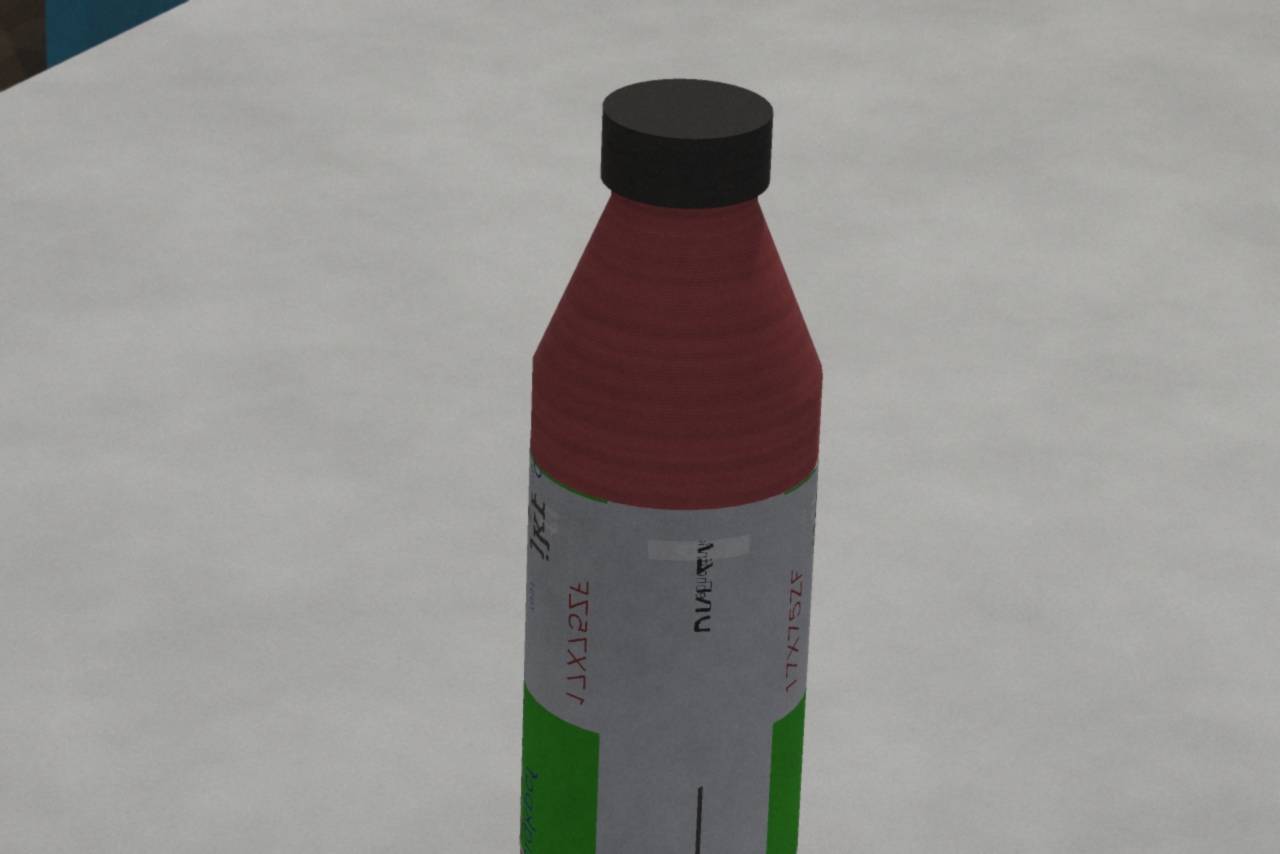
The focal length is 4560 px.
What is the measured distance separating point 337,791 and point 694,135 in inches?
7.22

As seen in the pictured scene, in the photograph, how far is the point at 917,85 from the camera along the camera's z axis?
4.213ft

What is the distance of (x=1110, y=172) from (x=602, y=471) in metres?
0.452

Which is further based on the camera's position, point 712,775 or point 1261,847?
point 1261,847

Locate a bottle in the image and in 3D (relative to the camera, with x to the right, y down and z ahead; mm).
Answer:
[671, 502], at (6, 13, 801)

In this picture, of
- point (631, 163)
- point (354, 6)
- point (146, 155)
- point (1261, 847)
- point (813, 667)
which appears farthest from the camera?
point (354, 6)

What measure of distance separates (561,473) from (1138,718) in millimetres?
185

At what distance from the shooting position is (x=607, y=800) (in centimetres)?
82.8

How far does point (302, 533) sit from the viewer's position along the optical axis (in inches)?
39.72

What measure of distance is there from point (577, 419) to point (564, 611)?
38 millimetres

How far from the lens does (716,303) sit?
0.795 meters

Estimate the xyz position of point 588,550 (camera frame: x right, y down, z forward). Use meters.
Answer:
(-0.009, 0.022, 0.810)

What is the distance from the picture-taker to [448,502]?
1026 millimetres

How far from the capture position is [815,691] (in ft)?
3.113

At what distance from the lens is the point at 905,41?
131.7 cm

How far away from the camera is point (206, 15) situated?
51.88 inches

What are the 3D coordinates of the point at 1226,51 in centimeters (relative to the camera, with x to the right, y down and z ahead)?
(17.0, -10.9, 131.9)

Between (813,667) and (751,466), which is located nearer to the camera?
(751,466)
